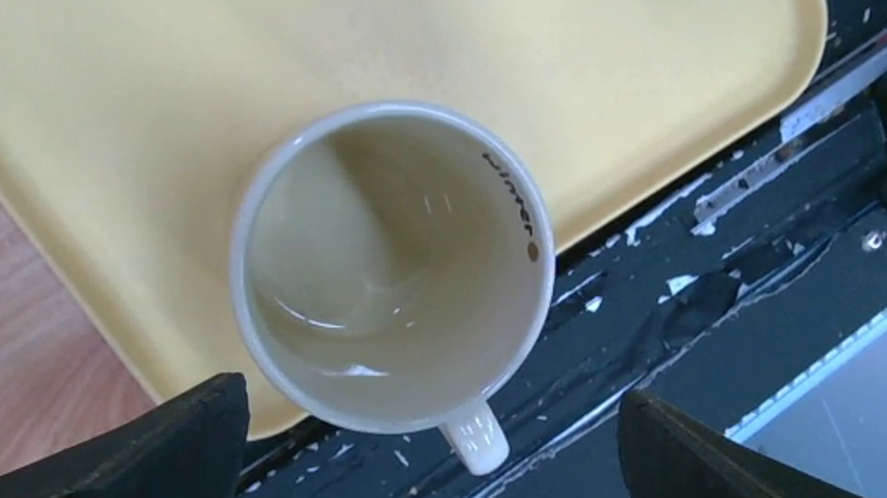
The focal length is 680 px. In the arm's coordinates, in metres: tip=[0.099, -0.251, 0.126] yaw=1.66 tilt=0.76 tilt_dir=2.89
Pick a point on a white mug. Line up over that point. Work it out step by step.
White mug: pixel (393, 254)
Going straight down, the gripper lands at: (346, 318)
Error right in the image ≈ 0.017 m
Error up in the image ≈ 0.024 m
Image right, in the arm's axes = (cos(yaw), sin(yaw)) = (cos(1.66), sin(1.66)) = (-0.089, 0.996)
Image up, in the arm's axes = (-sin(yaw), cos(yaw)) = (-0.996, -0.089)
Move = error right × image right + error up × image up = 0.017 × (-0.089, 0.996) + 0.024 × (-0.996, -0.089) = (-0.025, 0.015) m
New position = tip + move = (0.099, -0.251) + (-0.025, 0.015) = (0.074, -0.236) m
Length of the move = √((-0.025)² + 0.015²) = 0.029 m
Lined up before moving (within 0.02 m)? 0.029 ≥ 0.02, so no
